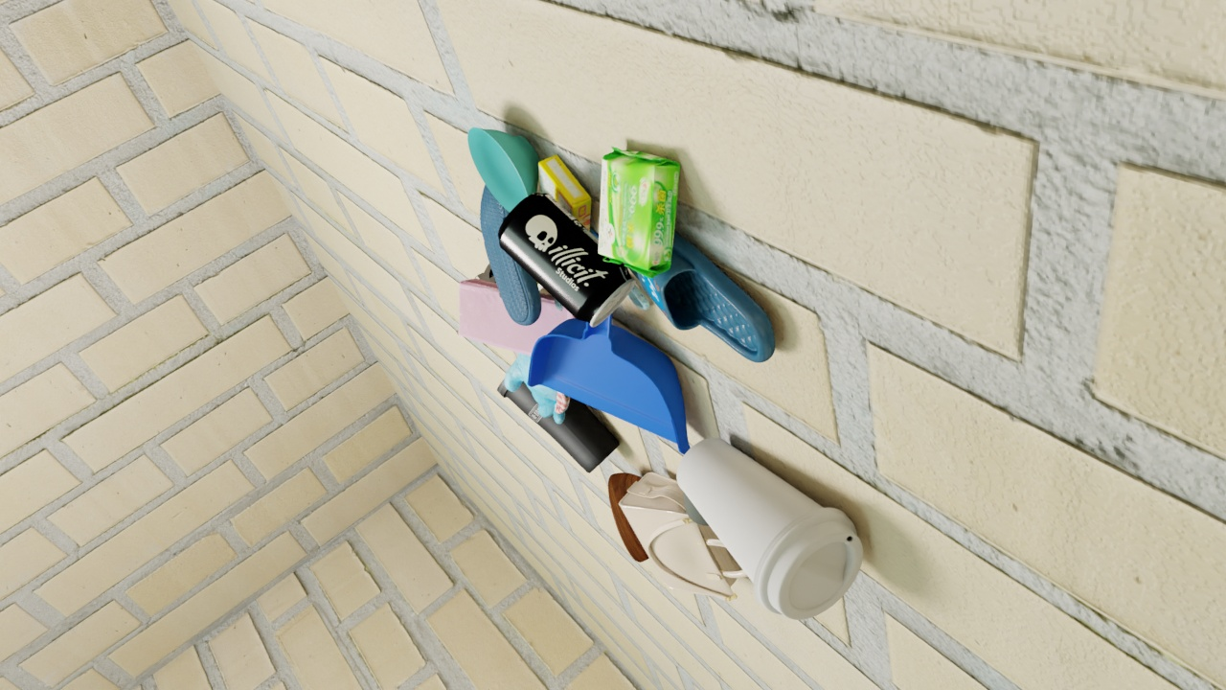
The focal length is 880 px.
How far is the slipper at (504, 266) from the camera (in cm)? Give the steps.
Edge pixels: (482, 193), (534, 322)
True size across the view ≈ 18.2 cm
Size in the image = √((534 − 482)² + (322 − 193)²) = 139 px
Distance = focal length × true size ÷ size in the image = 880 × 18.2 ÷ 139 = 115.2 cm
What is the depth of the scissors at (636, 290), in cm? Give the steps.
Edge pixels: (596, 232), (646, 310)
True size across the view ≈ 11.0 cm
Size in the image = √((646 − 596)² + (310 − 232)²) = 93 px
Distance = focal length × true size ÷ size in the image = 880 × 11.0 ÷ 93 = 104.1 cm
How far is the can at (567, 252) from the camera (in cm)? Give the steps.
Edge pixels: (510, 211), (616, 307)
True size across the view ≈ 15.7 cm
Size in the image = √((616 − 510)² + (307 − 211)²) = 143 px
Distance = focal length × true size ÷ size in the image = 880 × 15.7 ÷ 143 = 96.6 cm
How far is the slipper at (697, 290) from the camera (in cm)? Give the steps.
Edge pixels: (668, 268), (768, 359)
True size across the view ≈ 13.5 cm
Size in the image = √((768 − 668)² + (359 − 268)²) = 135 px
Distance = focal length × true size ÷ size in the image = 880 × 13.5 ÷ 135 = 88.0 cm
